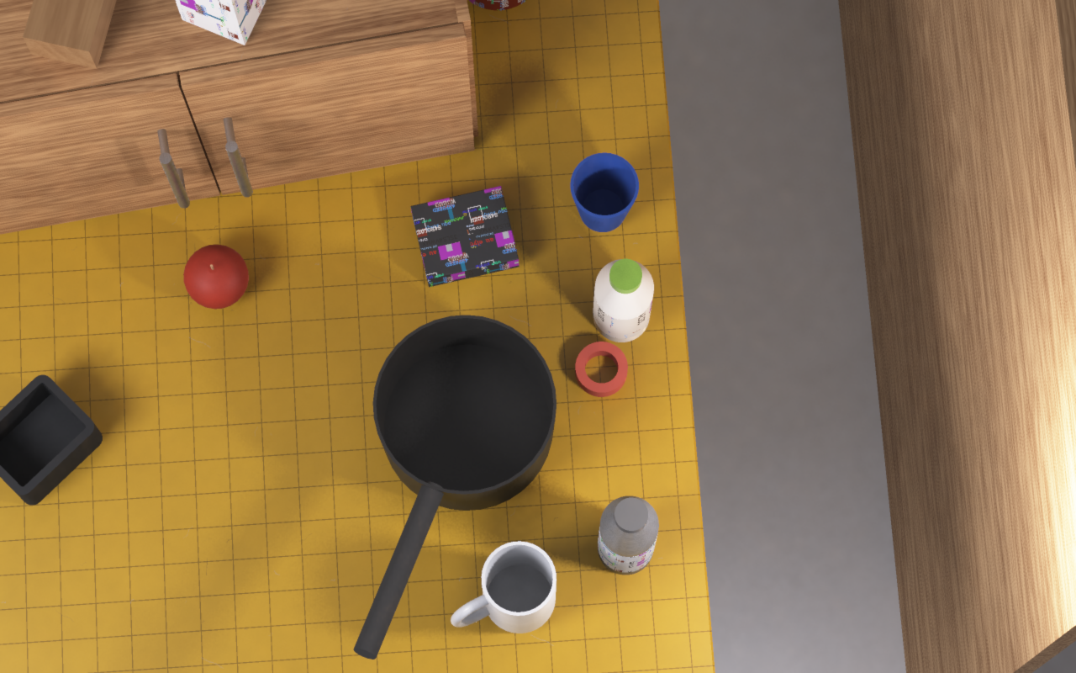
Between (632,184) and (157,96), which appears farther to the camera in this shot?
(632,184)

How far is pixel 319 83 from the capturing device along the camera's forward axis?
95.91 inches

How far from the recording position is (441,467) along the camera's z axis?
8.593ft

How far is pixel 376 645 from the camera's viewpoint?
8.071 ft

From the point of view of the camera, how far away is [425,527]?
2510 millimetres

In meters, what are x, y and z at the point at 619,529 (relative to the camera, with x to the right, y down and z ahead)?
(0.073, 0.172, 2.457)

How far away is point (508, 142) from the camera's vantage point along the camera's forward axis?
270.3cm

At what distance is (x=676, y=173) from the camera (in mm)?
3480

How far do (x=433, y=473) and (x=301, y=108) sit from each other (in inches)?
14.85

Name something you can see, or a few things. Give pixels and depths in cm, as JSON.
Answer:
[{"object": "box", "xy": [465, 236], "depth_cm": 264.8}, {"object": "bottle", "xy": [627, 535], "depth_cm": 245.8}]

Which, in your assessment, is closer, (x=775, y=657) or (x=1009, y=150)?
(x=1009, y=150)

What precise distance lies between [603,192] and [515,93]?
134 mm

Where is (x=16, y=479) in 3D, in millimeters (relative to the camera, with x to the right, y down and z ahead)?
(-497, 136, 2618)

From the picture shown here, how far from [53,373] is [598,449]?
1.737 ft

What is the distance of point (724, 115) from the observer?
3.50 metres

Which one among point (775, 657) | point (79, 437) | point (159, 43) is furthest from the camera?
point (775, 657)

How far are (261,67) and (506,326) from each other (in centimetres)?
35.4

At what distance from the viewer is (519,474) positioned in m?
2.52
